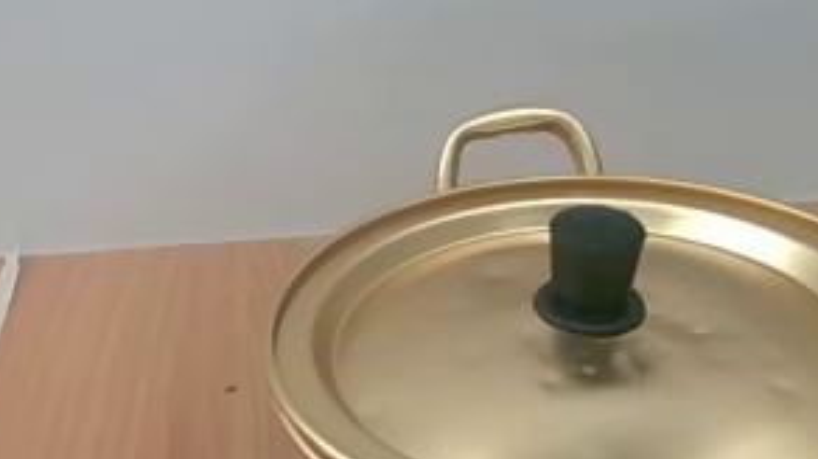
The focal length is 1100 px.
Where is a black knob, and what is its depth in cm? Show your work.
Location: (592, 267)
Opposite edges: (588, 334), (593, 205)
Size in pixels = sqrt((593 - 588)**2 + (334 - 205)**2) = 129 px
Actual size ~ 3.2 cm
Distance from the camera = focal length * actual size / size in pixels = 1100 * 3.2 / 129 = 27.3 cm
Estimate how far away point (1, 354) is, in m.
0.44
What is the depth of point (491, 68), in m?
0.46
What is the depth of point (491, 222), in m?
0.34
